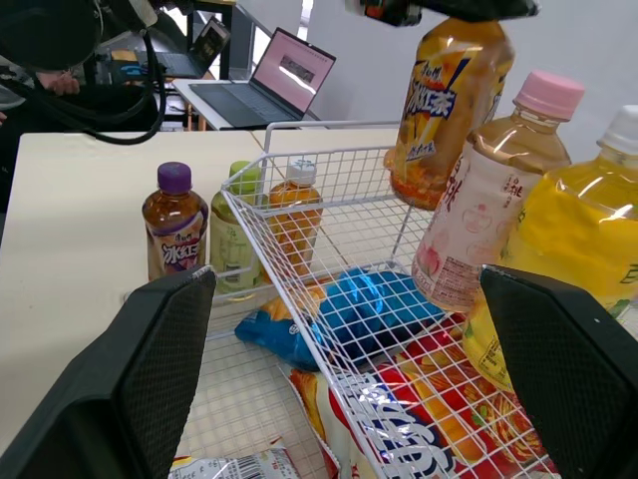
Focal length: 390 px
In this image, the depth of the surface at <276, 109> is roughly 48.5 inches.
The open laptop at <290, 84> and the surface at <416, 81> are 42.1 inches apart.
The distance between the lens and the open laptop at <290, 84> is 49.3 inches.
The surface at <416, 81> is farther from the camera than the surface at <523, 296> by 7.5 inches.
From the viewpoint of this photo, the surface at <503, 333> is 3.6 inches away.
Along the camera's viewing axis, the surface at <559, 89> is 8.0 inches out.
